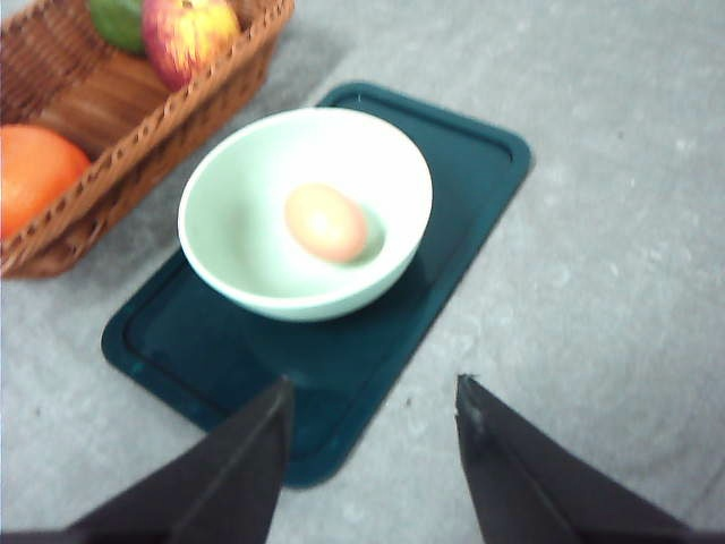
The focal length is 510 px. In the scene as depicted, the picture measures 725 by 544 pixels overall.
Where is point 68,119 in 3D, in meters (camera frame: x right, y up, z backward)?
(-0.239, 0.119, -0.405)

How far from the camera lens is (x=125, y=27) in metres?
0.399

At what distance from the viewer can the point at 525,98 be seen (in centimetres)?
38.3

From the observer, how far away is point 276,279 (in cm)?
30.6

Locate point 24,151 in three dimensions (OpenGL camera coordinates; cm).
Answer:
(-20.2, 6.9, -29.8)

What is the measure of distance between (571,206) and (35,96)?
41.2 cm

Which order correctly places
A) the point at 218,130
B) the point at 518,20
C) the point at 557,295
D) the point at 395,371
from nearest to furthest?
the point at 395,371
the point at 557,295
the point at 218,130
the point at 518,20

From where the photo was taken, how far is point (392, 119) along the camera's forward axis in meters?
0.379

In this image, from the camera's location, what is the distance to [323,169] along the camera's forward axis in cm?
32.4

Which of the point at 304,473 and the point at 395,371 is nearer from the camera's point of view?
the point at 304,473

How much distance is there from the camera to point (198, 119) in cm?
35.8

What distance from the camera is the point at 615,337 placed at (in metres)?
0.281

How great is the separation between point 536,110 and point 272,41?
0.199 m

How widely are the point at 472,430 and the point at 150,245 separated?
11.60 inches

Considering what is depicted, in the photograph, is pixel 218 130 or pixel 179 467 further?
pixel 218 130

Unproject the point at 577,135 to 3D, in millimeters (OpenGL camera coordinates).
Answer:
(143, 94, -360)

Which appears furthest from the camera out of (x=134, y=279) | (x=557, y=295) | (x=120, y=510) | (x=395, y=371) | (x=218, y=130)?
(x=218, y=130)

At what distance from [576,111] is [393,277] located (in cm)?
21.3

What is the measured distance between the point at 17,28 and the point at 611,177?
43.5 cm

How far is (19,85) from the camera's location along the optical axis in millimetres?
392

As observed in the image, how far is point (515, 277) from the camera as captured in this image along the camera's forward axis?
0.306m

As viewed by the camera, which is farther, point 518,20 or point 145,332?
point 518,20

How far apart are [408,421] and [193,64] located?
0.274 m
